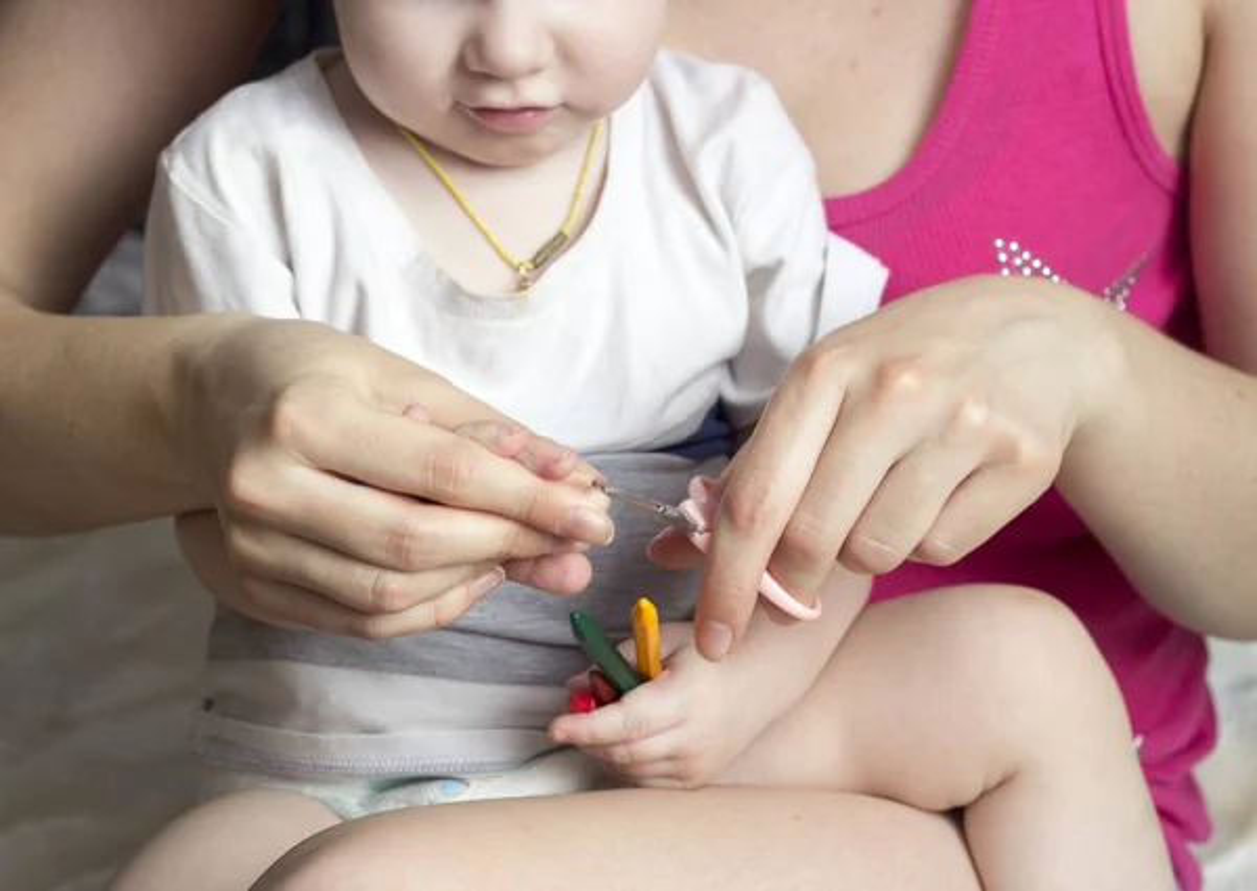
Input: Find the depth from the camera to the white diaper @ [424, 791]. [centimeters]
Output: 86.3
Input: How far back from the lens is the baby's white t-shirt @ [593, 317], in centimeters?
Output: 91.0
